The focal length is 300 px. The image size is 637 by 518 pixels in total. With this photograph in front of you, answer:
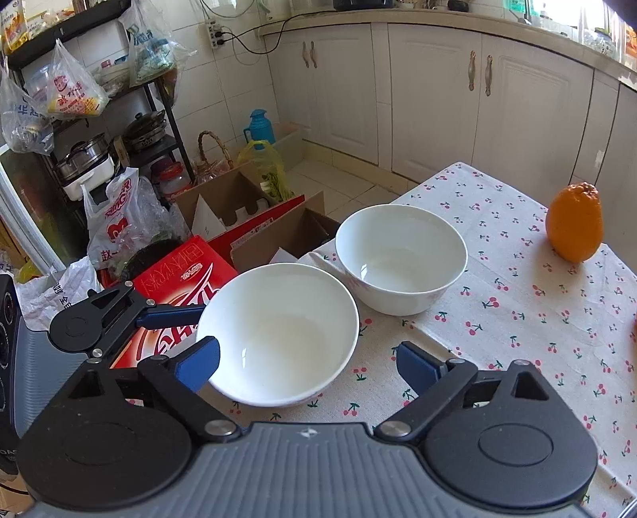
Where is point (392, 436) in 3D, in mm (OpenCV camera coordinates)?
(18, 35, 55)

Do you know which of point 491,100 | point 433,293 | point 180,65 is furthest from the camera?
point 180,65

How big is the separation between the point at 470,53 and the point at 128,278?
1.286 m

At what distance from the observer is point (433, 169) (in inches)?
42.12

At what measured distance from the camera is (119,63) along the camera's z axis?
33.87 inches

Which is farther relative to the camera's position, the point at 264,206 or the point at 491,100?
the point at 264,206

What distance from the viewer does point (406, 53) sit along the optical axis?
0.809 m

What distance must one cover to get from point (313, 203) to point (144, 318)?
2.002 ft

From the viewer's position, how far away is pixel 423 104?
0.911 m

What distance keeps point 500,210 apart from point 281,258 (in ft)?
1.660

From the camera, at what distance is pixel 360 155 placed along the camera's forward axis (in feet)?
4.476

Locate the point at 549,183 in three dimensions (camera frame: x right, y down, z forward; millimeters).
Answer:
(771, -289, 685)

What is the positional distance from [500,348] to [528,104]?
0.851 metres

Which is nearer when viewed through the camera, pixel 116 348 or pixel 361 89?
pixel 116 348

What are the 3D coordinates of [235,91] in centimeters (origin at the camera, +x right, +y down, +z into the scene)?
(-41.1, -101.2, 138.8)

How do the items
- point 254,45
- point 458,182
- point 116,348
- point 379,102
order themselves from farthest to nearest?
point 254,45, point 379,102, point 458,182, point 116,348

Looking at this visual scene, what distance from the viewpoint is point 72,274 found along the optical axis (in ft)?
1.728

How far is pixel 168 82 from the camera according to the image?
2.927 feet

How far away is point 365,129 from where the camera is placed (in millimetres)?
1225

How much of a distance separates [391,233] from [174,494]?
0.872 ft

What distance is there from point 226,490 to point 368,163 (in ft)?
4.761

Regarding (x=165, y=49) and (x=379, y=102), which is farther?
(x=379, y=102)

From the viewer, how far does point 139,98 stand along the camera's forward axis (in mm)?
1092
